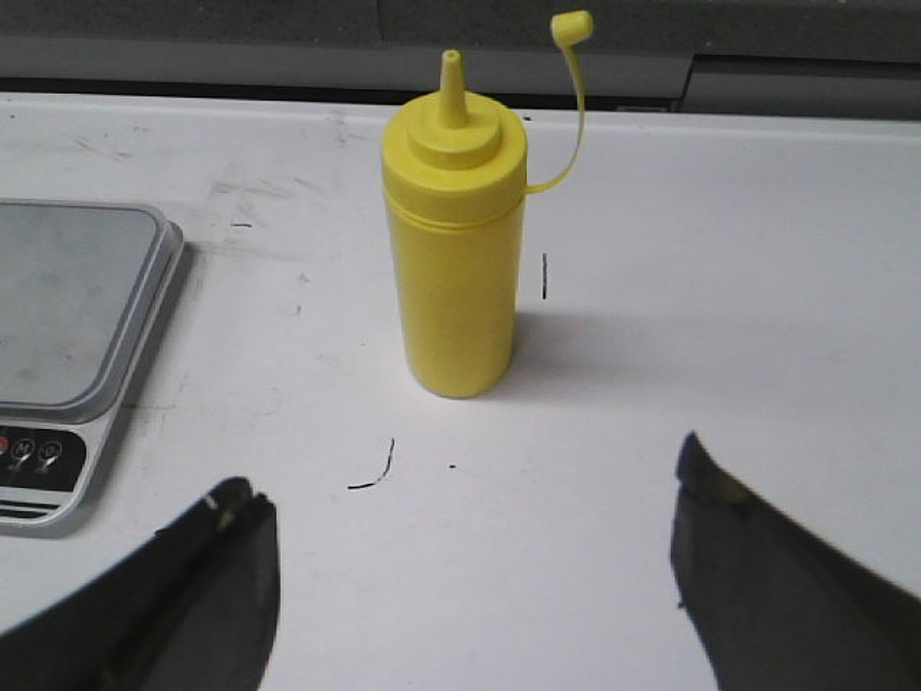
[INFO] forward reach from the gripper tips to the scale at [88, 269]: 11.8 inches
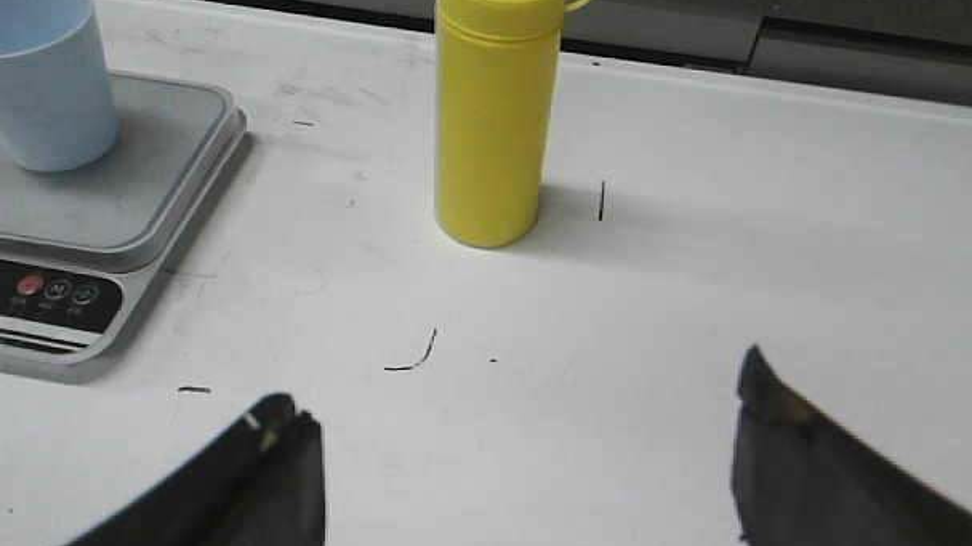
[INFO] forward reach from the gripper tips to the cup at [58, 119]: 12.0 inches
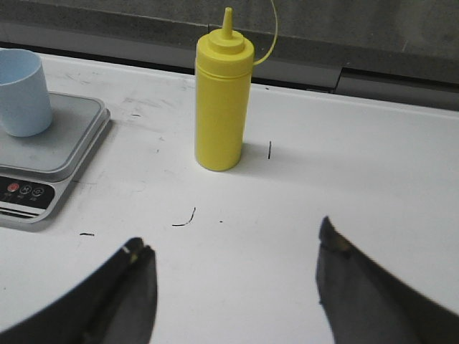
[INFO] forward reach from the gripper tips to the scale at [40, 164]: 11.2 inches
